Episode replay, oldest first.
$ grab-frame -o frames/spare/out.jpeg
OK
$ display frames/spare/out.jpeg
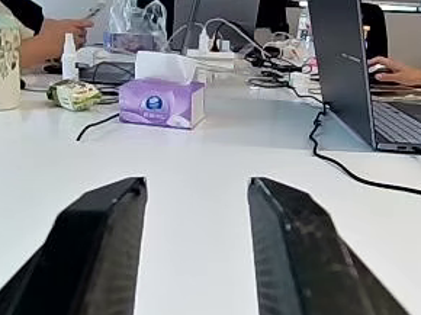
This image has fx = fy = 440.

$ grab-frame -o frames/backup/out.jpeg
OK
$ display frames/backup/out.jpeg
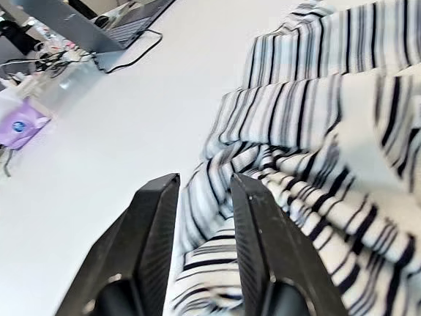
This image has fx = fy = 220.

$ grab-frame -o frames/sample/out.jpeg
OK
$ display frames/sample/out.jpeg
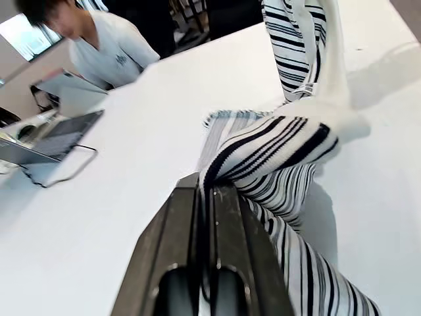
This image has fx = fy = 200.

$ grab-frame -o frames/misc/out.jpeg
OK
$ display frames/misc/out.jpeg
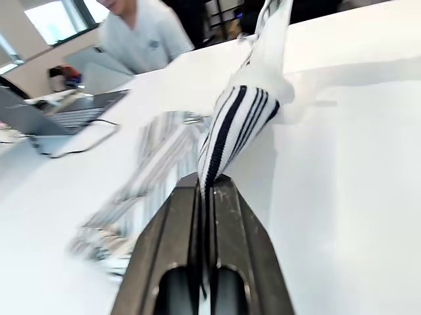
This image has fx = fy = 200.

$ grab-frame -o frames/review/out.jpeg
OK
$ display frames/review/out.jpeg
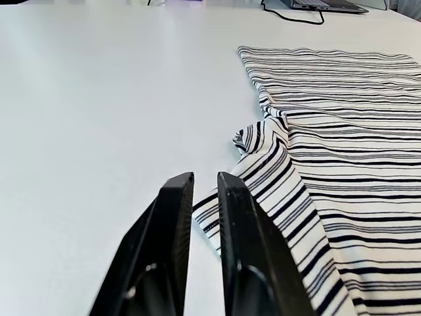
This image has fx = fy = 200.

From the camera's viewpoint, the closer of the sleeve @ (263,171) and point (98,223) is point (98,223).
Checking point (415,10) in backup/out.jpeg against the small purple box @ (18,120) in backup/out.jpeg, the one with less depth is point (415,10) in backup/out.jpeg.
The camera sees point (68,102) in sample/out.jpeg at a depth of 32.3in.
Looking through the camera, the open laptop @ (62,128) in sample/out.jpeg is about 31.1in away.
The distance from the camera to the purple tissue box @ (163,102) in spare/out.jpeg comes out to 26.4in.
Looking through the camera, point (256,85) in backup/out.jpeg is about 9.7in away.
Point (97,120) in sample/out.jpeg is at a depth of 28.2in.
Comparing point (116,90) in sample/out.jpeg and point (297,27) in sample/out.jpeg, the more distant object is point (116,90) in sample/out.jpeg.
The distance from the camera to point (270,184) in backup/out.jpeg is 6.2in.
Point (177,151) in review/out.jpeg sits 7.8in from the camera.
